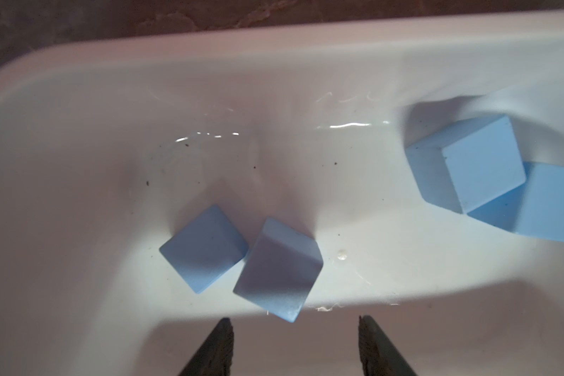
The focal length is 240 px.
How far to the side of the end effector does the white tub near (507, 315) lie? Give it in centimetres. Positive means right.
+12.5

How much should the claw move across and up or down to aim at the blue cube near (465, 162)? Give it in centimetres. Positive means right and down.
(+6.9, -5.5)

how far in front of the tool tip is the white tub near (507, 315), along the approach
Give it in centimetres.
3.3

how much further does the gripper need to advance to be level with the blue cube near (465, 162)
Give it in centimetres.
2.9

